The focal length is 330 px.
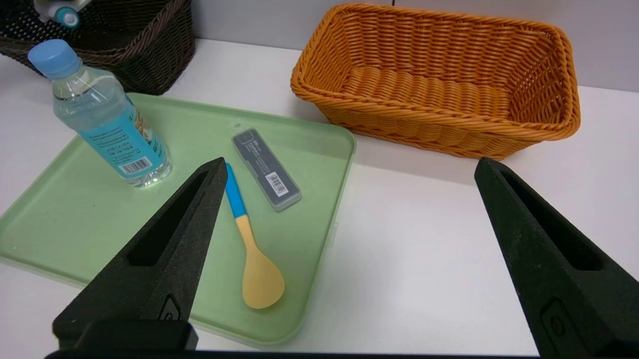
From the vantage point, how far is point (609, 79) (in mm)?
429

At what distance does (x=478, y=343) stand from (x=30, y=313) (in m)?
0.43

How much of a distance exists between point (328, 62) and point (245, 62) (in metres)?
0.17

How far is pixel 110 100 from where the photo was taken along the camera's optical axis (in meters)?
0.31

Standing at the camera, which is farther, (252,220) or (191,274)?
(252,220)

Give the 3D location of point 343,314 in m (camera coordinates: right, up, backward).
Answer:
(0.020, -0.125, -0.302)

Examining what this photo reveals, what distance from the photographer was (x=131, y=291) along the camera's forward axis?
0.214 ft

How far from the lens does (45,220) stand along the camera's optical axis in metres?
0.38

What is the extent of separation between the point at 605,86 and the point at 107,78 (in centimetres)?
61.1

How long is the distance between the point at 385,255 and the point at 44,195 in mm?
424

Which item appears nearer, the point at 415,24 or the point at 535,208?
the point at 535,208

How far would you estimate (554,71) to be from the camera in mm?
358

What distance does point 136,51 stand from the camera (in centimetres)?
40.0

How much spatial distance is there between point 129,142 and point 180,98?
0.565 ft

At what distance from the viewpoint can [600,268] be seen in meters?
0.07

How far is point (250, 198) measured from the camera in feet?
1.25

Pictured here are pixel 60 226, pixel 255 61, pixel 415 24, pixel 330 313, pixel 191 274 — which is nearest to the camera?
pixel 191 274

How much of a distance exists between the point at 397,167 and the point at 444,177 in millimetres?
55

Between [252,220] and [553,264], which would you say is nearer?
[553,264]

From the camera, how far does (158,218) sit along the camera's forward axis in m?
0.09

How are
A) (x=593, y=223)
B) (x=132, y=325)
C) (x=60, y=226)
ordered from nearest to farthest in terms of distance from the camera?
(x=132, y=325) < (x=593, y=223) < (x=60, y=226)

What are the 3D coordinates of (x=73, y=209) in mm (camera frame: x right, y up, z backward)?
(-301, -34, -389)

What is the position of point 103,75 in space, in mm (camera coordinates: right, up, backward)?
(-213, 103, -312)
